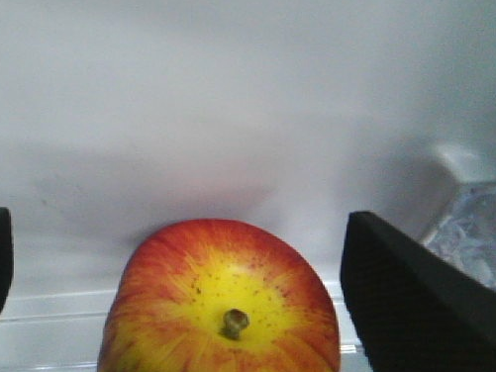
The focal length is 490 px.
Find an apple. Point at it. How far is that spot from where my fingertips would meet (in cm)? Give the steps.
Where the fingertips would meet: at (185, 247), depth ≈ 12.0 cm
Apple: at (217, 299), depth ≈ 14.9 cm
Ahead = object depth − fingertip depth = 14.9 − 12.0 = 2.9 cm
Right of the fingertips ≈ 0.9 cm
Down from the fingertips ≈ 2.3 cm
Straight-line distance = √(ahead² + right² + down²) = √(2.9² + 0.9² + 2.3²) = 3.8 cm
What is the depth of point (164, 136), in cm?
16.9
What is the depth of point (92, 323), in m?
0.221
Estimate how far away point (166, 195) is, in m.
0.186
